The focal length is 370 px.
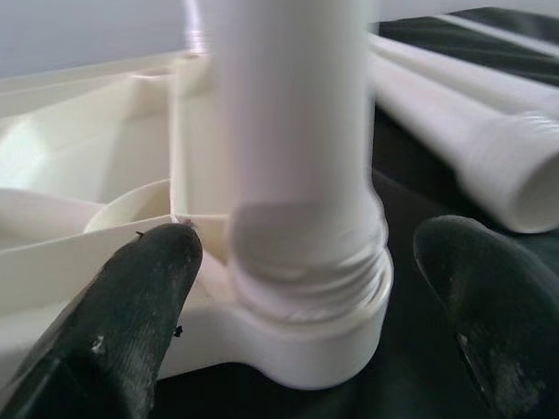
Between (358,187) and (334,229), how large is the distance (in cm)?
1.2

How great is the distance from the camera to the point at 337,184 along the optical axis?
0.085 meters

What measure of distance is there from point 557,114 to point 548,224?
49mm

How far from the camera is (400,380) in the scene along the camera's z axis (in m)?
0.120

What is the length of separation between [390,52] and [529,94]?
0.126 m

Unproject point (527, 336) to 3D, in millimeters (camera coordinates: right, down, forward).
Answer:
(41, 21, 63)

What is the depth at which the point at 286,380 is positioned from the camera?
12.2 cm

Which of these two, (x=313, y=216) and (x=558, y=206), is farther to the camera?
(x=558, y=206)

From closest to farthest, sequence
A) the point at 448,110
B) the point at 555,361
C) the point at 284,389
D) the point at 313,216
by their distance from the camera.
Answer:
the point at 555,361, the point at 313,216, the point at 284,389, the point at 448,110

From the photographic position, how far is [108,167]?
25.1 cm

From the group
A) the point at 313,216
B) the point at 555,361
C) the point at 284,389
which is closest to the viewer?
the point at 555,361

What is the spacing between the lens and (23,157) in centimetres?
25.3

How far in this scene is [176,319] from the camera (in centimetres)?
8.3

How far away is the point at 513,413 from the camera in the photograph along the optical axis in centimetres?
6.5

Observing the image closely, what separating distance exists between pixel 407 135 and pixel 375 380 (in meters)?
0.164

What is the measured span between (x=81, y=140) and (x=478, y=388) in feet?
0.946

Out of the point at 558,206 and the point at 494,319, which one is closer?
the point at 494,319

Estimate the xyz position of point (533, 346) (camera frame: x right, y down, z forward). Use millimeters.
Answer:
(42, 22, 62)

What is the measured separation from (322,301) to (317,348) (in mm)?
18

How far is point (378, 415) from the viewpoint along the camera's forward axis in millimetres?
113

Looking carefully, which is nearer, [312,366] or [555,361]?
[555,361]

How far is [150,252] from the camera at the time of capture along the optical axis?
3.11 inches

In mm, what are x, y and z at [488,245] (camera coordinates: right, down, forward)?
(43, 7, 76)
